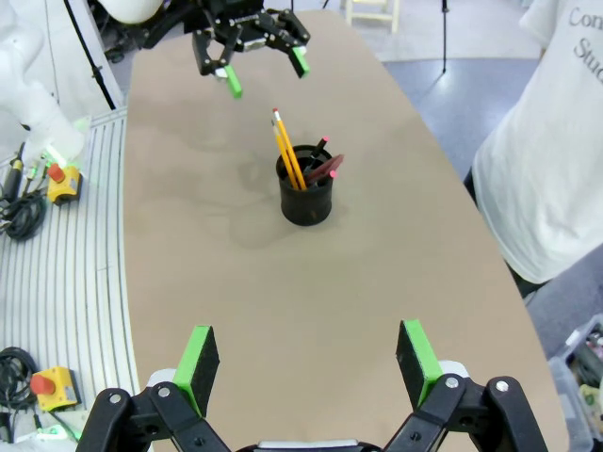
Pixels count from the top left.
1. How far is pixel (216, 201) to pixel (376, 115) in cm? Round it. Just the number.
36
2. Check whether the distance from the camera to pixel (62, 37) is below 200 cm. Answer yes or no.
Yes
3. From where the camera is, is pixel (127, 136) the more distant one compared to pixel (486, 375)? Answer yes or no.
Yes
